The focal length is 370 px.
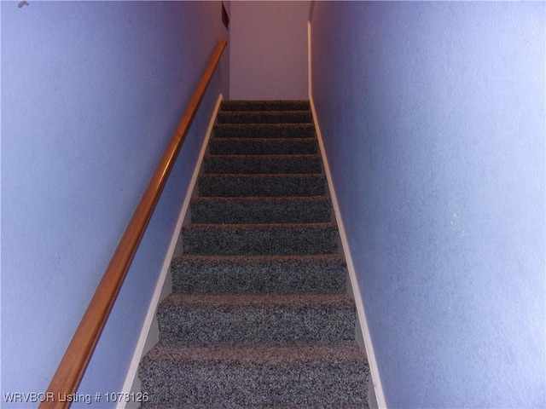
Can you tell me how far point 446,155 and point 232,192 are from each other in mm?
1775

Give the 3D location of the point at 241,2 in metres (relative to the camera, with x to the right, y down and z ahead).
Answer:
(-0.39, -2.47, 4.51)

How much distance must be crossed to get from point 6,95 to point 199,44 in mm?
2030

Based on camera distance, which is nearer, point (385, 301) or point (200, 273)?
point (385, 301)

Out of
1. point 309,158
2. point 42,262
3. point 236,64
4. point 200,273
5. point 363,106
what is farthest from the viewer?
point 236,64

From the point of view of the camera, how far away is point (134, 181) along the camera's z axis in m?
1.41

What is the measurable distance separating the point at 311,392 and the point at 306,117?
2411mm

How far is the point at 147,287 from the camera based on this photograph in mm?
1552

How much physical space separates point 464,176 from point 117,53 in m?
1.16

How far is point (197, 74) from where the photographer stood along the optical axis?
248 cm

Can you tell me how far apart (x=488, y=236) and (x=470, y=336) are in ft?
0.69

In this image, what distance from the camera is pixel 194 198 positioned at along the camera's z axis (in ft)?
7.52

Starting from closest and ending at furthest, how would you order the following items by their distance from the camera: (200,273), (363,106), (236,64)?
1. (363,106)
2. (200,273)
3. (236,64)

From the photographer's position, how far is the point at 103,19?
3.82ft

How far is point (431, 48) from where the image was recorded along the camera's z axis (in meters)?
0.86

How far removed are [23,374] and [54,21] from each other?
822 millimetres

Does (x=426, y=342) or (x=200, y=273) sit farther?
(x=200, y=273)

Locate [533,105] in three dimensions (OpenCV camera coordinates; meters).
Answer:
(0.37, -0.14, 0.52)

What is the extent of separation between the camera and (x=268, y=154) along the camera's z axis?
288 centimetres

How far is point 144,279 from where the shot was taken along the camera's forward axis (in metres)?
1.52

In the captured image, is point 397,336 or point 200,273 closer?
point 397,336

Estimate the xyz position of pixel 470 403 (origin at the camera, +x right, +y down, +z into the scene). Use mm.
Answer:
(379, 383, 709)

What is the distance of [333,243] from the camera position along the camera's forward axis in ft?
6.63
